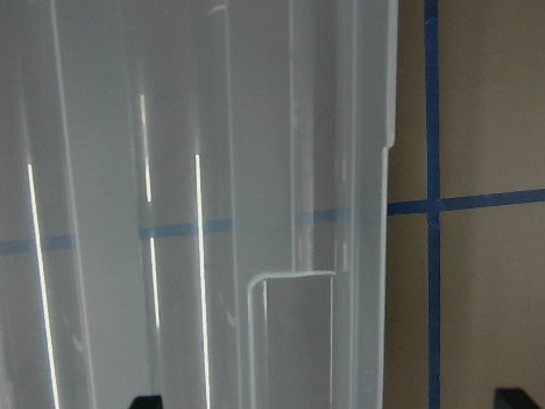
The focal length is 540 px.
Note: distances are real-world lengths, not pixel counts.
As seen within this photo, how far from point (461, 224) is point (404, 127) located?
9.1 cm

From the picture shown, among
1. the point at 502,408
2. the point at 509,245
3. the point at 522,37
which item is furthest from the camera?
the point at 509,245

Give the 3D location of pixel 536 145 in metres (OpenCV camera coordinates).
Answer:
(0.204, -0.046, 0.414)

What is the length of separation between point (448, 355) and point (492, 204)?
132 mm

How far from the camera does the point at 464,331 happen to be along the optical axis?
44.4cm

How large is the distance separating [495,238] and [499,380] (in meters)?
0.127

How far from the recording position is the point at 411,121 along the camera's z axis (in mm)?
403

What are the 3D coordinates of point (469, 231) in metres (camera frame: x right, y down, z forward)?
(0.156, 0.021, 0.425)

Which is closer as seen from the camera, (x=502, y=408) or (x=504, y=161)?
(x=502, y=408)

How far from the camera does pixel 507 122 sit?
40.9 cm

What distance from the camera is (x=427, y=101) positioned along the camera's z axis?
1.316 ft

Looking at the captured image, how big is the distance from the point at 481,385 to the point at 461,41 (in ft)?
0.929

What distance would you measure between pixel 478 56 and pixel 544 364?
0.266 m

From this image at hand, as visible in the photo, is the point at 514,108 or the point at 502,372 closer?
the point at 514,108

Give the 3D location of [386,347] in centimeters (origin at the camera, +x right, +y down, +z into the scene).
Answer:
(9.3, 11.8, 44.3)

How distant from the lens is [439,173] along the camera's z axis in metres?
0.413

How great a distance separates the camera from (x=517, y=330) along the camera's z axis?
447 mm

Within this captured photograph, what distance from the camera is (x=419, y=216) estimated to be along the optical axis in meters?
0.420

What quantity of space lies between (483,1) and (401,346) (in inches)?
10.75

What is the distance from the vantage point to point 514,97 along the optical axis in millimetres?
405

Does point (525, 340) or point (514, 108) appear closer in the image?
point (514, 108)

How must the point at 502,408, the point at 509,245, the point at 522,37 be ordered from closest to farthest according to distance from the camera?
the point at 502,408 → the point at 522,37 → the point at 509,245

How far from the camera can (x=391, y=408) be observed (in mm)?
454
